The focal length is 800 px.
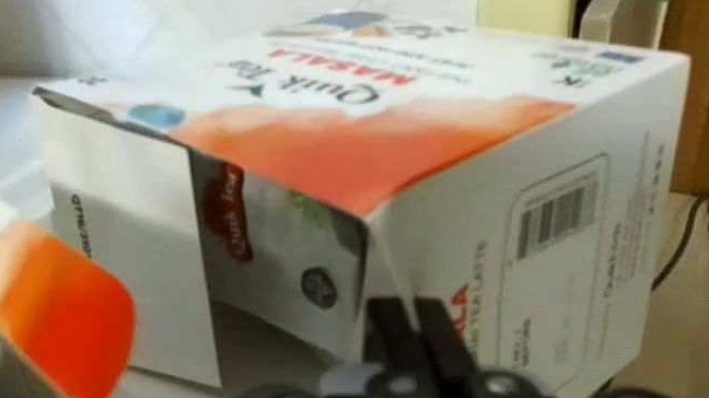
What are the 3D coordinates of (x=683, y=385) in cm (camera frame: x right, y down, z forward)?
(53.2, 30.8, 136.9)

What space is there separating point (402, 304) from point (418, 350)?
2.0 centimetres

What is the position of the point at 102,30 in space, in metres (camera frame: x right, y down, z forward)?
(-0.207, -0.139, 0.651)

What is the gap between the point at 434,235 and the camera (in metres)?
0.172

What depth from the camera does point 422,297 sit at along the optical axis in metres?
0.166

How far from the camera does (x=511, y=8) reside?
0.519m

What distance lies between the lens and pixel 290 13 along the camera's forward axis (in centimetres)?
58.2

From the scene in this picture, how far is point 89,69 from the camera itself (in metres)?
0.676

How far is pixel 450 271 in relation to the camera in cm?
17.8

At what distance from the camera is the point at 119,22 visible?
2.104ft

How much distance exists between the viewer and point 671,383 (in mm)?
1372

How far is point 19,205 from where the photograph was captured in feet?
1.464

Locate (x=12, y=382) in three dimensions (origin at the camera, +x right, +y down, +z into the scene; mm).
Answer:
(-210, 112, 466)
